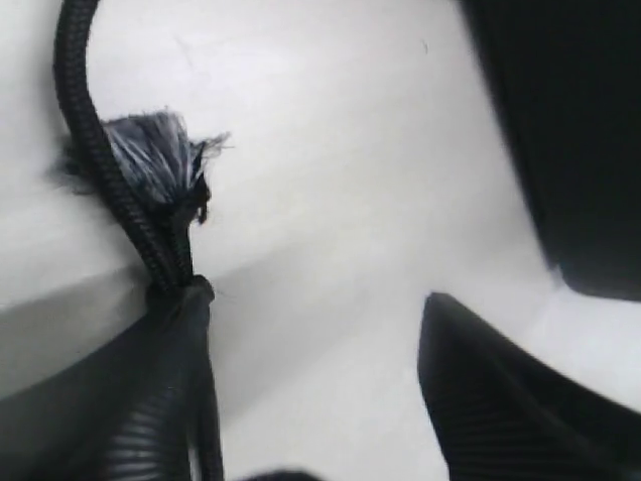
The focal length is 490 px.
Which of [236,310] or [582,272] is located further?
[582,272]

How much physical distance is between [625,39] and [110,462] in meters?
0.223

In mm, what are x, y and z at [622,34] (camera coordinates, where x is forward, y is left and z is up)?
(193, -119, 81)

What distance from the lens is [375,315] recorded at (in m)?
0.216

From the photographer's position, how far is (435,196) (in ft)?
0.769

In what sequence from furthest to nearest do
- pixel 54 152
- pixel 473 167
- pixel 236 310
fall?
1. pixel 473 167
2. pixel 236 310
3. pixel 54 152

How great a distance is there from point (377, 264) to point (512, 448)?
143 millimetres

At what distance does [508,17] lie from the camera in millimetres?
217

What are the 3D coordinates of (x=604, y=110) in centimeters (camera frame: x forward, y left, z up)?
(21.4, -12.3, 5.6)

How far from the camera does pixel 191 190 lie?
0.150m

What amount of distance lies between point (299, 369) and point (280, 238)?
52mm

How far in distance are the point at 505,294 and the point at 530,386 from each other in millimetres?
215

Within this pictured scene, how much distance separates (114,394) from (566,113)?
0.740ft

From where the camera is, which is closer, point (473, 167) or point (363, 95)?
point (363, 95)

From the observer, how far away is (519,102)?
0.243m

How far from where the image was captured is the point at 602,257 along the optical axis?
0.266 meters

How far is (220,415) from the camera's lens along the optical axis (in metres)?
0.174

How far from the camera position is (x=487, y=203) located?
0.260 metres

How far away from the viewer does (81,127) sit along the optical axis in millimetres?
127

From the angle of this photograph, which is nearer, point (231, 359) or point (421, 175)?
point (231, 359)

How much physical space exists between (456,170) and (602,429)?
0.623ft

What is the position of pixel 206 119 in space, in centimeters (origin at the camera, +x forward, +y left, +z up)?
(15.9, 3.7, 3.9)

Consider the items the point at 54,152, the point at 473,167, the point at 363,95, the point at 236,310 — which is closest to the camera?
the point at 54,152
